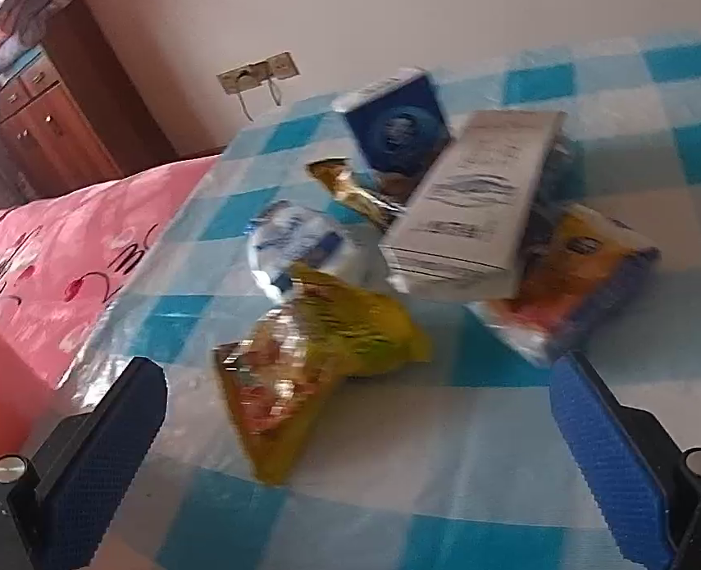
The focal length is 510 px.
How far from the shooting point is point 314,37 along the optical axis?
1483 mm

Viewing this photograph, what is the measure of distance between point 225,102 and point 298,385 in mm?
1847

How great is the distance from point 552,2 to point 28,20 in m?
1.81

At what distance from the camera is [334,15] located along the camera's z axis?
1.40 meters

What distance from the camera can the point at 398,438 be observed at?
0.20 m

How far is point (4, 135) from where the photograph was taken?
2081 millimetres

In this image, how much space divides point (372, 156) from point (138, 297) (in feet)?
0.70

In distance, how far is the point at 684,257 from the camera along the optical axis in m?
0.19

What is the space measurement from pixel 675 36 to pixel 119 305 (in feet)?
1.61

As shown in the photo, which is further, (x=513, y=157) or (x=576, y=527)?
(x=513, y=157)

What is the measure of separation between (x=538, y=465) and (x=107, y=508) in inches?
5.61

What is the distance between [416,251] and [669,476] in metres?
0.14

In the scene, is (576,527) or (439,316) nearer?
(576,527)

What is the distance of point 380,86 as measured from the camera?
0.854 ft

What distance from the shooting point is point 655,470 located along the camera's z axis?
7.1cm

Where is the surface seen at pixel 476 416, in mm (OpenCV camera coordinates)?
(49, 53, 192)

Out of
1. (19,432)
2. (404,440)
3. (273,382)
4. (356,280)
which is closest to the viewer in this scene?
(404,440)

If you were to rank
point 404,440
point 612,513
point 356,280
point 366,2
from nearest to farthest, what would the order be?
point 612,513 < point 404,440 < point 356,280 < point 366,2

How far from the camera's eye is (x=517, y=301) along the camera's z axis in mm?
200

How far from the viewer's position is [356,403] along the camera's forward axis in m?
0.22

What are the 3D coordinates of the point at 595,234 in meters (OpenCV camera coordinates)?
(0.111, -0.020, 0.210)

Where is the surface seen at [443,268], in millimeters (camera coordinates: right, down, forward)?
(35, -6, 189)

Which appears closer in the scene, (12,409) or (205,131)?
(12,409)
